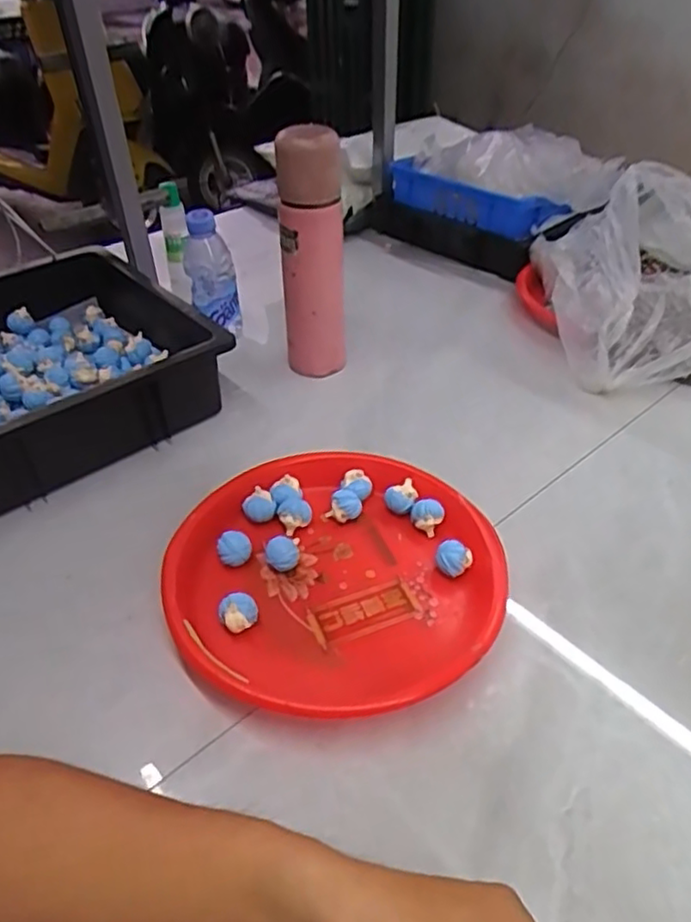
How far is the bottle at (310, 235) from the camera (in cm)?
68.8
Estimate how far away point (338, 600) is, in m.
0.495
